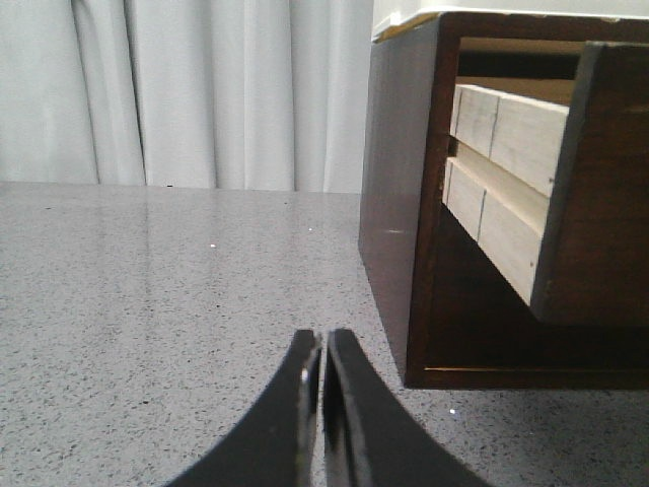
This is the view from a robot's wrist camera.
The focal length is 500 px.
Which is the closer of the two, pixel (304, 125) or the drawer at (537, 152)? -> The drawer at (537, 152).
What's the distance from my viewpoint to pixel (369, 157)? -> About 18.3 in.
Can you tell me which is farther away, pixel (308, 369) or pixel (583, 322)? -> Pixel (583, 322).
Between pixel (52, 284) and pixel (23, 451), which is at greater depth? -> Pixel (52, 284).
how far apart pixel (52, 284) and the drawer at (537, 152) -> About 15.9 in.
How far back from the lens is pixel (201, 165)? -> About 29.8 in.
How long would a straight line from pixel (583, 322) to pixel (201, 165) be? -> About 26.5 in.
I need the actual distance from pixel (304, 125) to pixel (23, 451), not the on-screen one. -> About 23.2 in.
